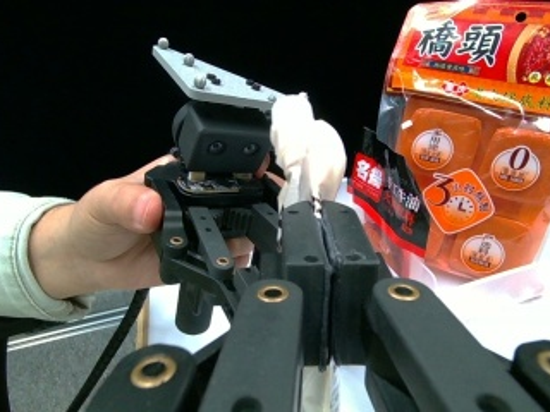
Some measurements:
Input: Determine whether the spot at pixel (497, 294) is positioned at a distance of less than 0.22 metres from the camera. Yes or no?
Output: No
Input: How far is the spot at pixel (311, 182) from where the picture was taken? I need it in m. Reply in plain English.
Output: The spot at pixel (311, 182) appears at a camera distance of 0.123 metres.
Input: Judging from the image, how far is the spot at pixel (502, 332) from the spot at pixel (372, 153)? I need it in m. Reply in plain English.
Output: The real-world distance between the spot at pixel (502, 332) and the spot at pixel (372, 153) is approximately 0.182 metres.
